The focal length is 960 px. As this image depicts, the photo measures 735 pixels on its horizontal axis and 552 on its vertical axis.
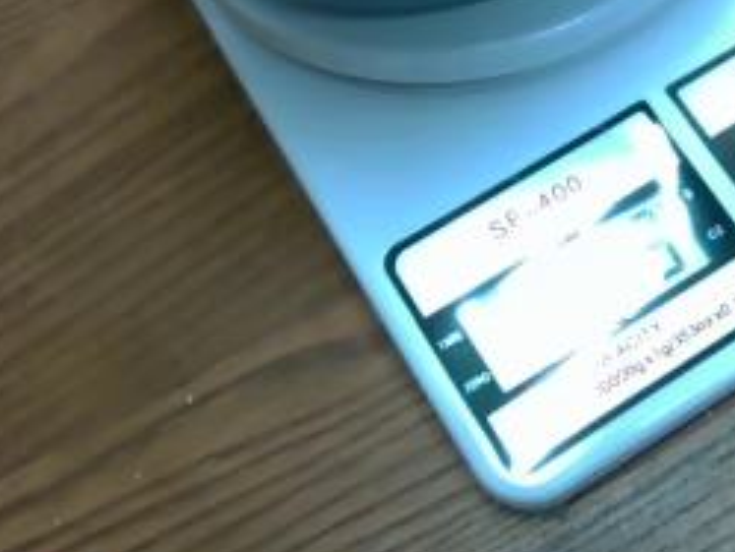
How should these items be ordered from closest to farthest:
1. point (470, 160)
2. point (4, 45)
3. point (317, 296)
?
point (470, 160)
point (317, 296)
point (4, 45)

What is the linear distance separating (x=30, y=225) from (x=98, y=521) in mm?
79

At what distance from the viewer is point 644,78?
0.682 feet

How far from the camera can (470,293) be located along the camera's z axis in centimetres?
20.2

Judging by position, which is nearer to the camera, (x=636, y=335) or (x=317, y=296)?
(x=636, y=335)

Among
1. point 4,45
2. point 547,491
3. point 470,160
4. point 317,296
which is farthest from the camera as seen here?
point 4,45

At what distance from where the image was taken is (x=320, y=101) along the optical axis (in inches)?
9.01

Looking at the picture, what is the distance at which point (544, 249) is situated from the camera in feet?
0.661

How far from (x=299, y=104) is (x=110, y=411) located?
82 millimetres

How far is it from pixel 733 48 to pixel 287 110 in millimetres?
103

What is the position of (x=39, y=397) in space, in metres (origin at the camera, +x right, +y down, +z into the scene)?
(-0.073, 0.028, 0.243)

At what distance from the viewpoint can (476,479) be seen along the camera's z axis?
0.675ft

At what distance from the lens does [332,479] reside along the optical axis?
21.5 centimetres

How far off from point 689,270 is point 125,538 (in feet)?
0.439

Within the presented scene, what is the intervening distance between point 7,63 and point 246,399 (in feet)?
0.409

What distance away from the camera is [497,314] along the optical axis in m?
0.199

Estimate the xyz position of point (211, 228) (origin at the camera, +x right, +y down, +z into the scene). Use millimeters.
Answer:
(-36, -11, 249)

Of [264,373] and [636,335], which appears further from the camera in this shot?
[264,373]

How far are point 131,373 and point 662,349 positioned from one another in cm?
12.3

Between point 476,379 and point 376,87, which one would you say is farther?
point 376,87

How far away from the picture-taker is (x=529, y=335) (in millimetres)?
196

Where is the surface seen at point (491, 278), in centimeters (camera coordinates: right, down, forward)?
(2.6, 0.1, 20.2)

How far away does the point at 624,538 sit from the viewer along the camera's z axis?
0.192 meters
